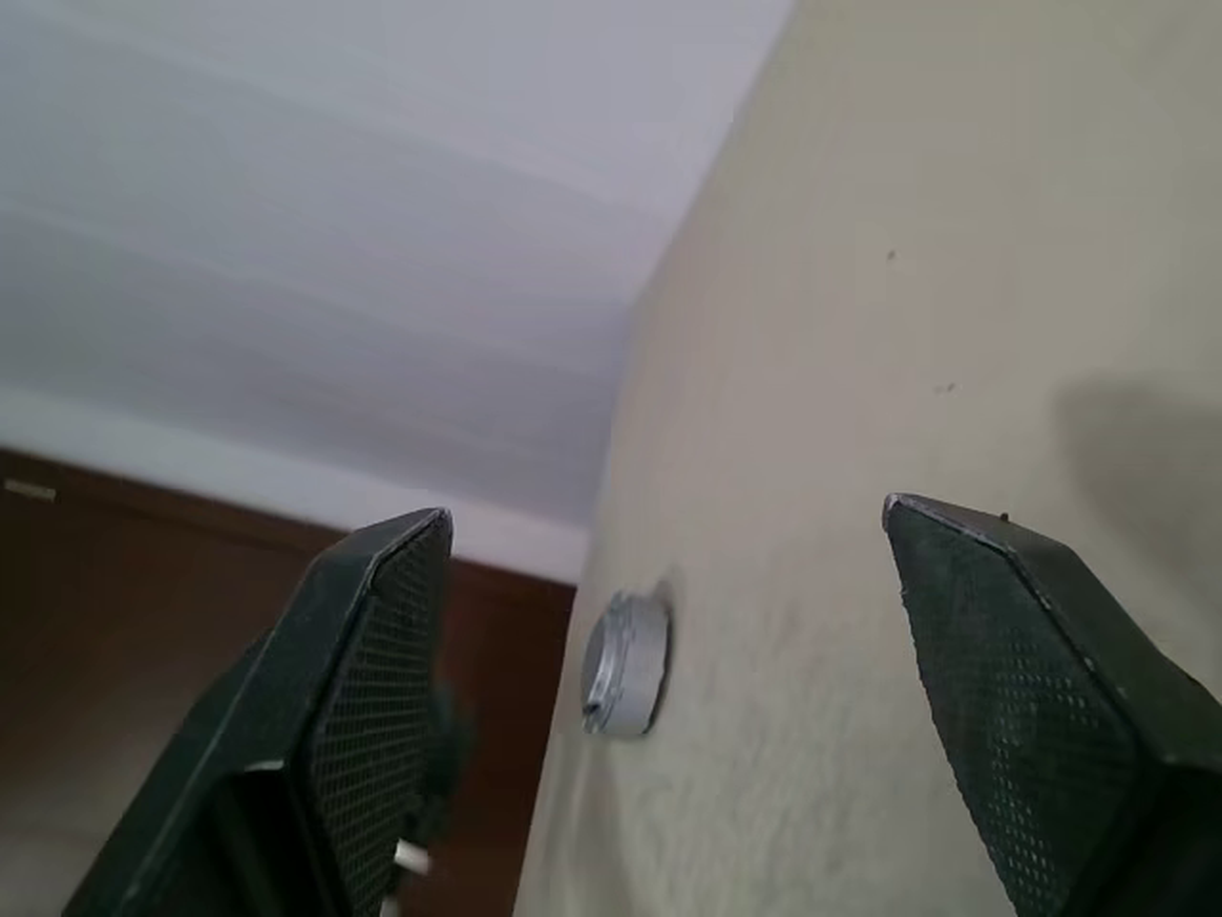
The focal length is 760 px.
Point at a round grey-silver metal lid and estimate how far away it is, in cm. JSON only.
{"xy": [631, 640], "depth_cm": 41.8}
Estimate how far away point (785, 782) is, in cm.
25.2
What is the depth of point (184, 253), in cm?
92.8
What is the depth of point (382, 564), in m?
0.08
